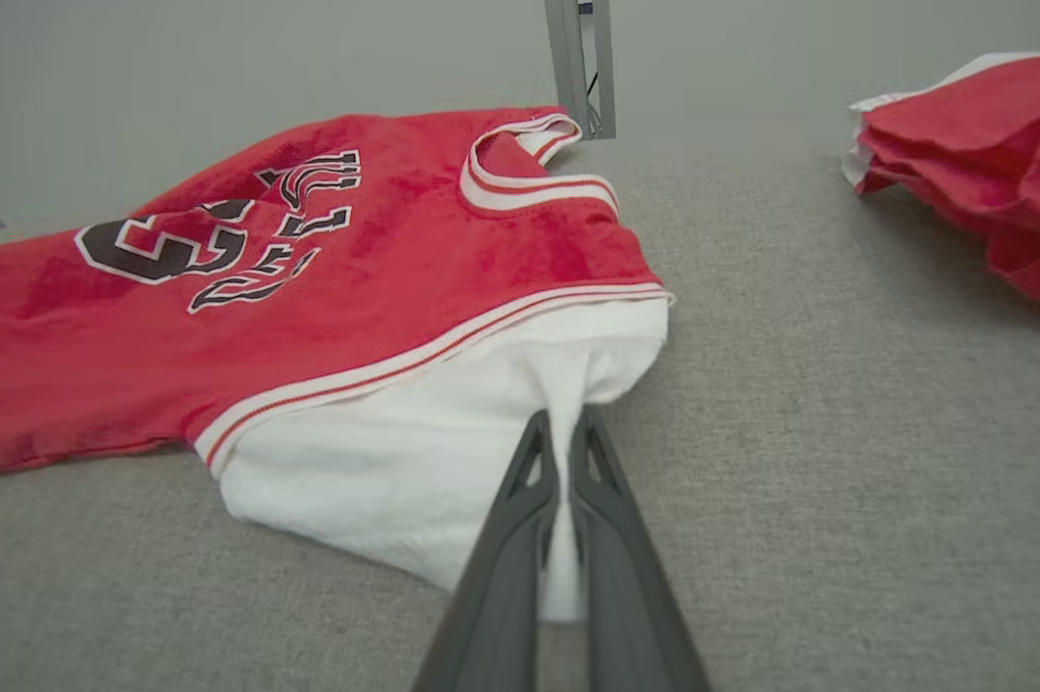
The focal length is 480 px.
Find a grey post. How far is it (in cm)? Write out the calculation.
Location: (577, 59)
Opposite edges: (553, 64), (613, 60)
Size in pixels = √((613 - 553)² + (64 - 60)²) = 60 px
Real size ≈ 7.1 cm
Depth = focal length · real size / size in pixels = 480 · 7.1 / 60 = 56.8 cm
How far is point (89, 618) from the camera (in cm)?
13.2
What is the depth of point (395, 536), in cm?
12.2
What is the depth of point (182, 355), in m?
0.19
